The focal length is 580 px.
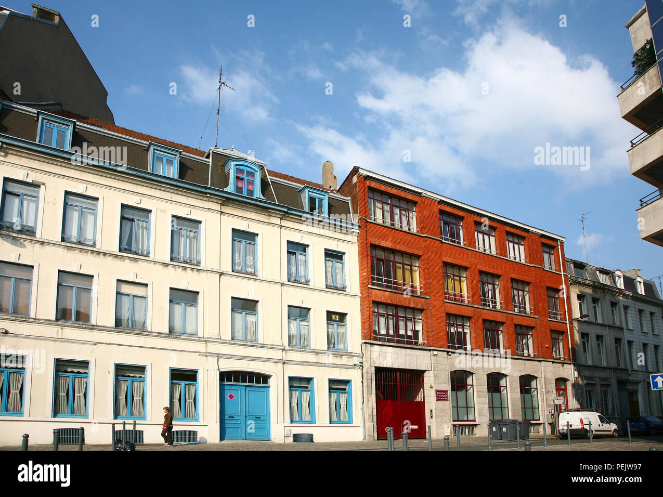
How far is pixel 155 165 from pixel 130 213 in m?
2.67

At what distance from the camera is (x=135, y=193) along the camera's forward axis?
85.0 feet

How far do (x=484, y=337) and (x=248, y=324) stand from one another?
1815cm

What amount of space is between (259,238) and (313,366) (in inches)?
278

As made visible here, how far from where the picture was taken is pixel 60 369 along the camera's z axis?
2219 cm

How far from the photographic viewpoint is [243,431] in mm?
26238

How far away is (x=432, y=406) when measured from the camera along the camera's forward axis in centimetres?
3355

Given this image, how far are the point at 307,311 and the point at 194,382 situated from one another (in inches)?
287

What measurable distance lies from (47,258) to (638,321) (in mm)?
50106

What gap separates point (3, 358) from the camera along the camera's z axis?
69.2 ft

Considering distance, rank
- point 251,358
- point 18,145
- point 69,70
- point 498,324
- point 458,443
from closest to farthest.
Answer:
point 458,443, point 18,145, point 251,358, point 69,70, point 498,324

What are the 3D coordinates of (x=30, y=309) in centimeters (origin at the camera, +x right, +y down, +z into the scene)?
(-1151, 233, 2209)

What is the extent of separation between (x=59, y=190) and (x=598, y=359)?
42.1 meters

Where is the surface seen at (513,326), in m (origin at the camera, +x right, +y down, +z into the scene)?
(12.85, 5.52, 40.92)

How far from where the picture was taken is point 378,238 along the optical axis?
34415 millimetres

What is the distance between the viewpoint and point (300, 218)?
31167 mm

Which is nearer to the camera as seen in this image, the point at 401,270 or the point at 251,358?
the point at 251,358

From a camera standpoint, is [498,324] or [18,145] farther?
[498,324]

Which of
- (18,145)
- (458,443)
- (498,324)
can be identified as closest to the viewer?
(458,443)

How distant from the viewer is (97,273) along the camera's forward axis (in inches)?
946

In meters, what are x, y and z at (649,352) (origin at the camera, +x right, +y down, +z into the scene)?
(29.16, 9.50, 53.12)

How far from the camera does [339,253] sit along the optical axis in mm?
32752

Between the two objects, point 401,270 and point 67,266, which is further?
point 401,270
